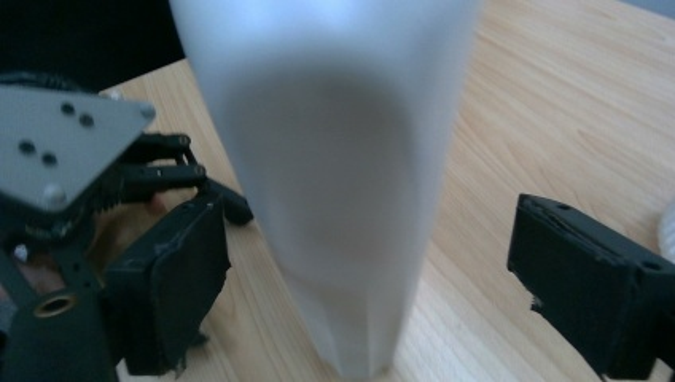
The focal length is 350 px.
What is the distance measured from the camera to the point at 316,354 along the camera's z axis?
0.193m

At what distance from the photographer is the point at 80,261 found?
0.164m

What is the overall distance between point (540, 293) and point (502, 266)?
0.143 m

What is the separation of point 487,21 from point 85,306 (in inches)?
17.18

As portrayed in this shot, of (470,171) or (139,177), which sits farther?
(470,171)

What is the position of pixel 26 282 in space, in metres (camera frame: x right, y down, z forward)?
(-0.135, 0.040, 0.150)

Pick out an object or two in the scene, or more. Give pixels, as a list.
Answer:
- bottle [335,159]

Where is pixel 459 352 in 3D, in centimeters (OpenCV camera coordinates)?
(6.6, 8.8, 18.6)

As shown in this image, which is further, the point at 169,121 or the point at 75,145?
the point at 169,121

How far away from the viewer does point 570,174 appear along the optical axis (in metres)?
0.249

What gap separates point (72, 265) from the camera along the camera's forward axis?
0.162m

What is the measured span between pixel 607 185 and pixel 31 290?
339mm

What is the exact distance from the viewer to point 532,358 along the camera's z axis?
0.181 metres

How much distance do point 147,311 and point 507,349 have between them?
18.7 cm

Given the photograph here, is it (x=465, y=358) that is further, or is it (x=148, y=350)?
(x=465, y=358)

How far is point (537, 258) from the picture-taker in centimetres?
8.2

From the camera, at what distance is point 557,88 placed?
0.306 m

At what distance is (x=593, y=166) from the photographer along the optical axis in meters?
0.252
